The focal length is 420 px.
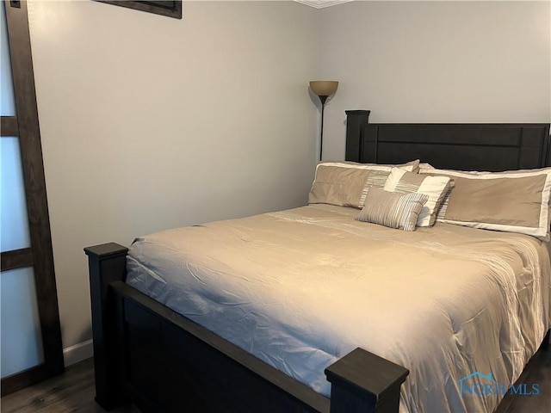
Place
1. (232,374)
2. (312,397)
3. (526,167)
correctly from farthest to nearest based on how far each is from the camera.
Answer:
(526,167) > (232,374) > (312,397)

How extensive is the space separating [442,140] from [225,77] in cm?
159

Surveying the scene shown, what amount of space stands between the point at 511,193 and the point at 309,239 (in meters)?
1.19

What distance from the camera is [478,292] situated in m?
1.54

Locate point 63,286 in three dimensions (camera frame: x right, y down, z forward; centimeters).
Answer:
(-118, 44, 233)

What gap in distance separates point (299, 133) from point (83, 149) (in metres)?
1.85

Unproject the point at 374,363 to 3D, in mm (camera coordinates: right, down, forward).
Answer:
(243, 384, 1026)

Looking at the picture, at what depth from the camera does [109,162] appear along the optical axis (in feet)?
7.98

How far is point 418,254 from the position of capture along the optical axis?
1.84 meters

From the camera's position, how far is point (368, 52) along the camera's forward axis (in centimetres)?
335

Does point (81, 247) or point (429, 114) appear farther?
point (429, 114)

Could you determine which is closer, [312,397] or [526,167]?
[312,397]

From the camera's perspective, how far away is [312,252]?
1866mm

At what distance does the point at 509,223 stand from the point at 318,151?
1.87m

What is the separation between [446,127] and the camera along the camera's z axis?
2.91 m

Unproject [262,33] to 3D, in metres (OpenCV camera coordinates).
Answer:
(-0.10, -1.32, 3.19)

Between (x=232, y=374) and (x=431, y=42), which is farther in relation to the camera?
(x=431, y=42)

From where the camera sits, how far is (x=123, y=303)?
1885 mm

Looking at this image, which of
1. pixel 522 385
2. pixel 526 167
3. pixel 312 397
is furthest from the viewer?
pixel 526 167

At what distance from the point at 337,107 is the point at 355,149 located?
0.46m

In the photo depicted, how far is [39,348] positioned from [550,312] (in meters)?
2.69

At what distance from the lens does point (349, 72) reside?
3484 millimetres

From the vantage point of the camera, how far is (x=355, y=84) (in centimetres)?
346
